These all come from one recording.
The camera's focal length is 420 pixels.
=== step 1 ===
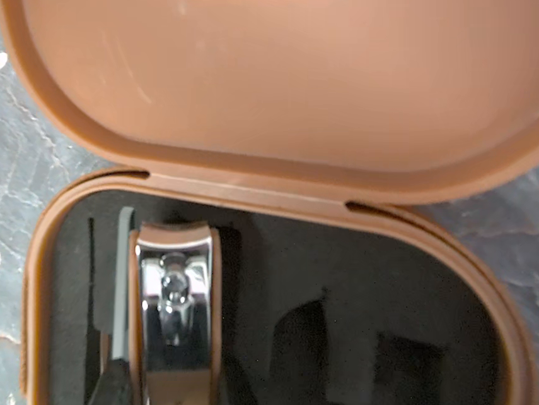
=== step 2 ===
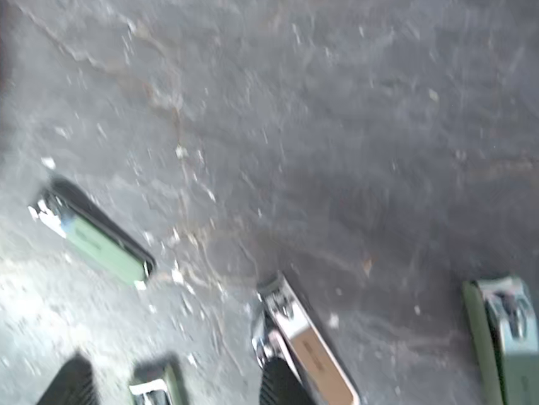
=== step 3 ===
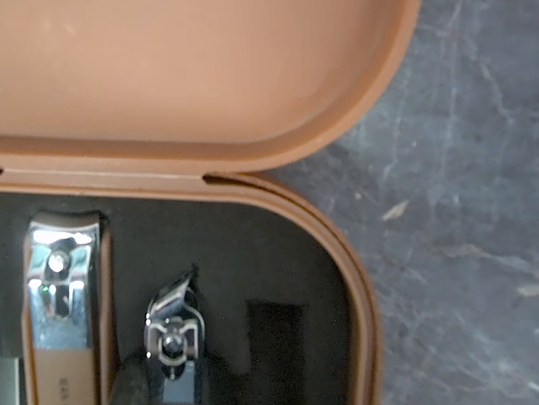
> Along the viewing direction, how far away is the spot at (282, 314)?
Approximately 3.7 inches
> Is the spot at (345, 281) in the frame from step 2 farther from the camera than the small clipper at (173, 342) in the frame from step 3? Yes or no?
Yes
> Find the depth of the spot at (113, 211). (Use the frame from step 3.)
Approximately 3.4 inches
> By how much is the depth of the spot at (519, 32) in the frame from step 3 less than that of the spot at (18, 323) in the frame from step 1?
1.1 inches
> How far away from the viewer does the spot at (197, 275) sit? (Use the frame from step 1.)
Approximately 3.4 inches
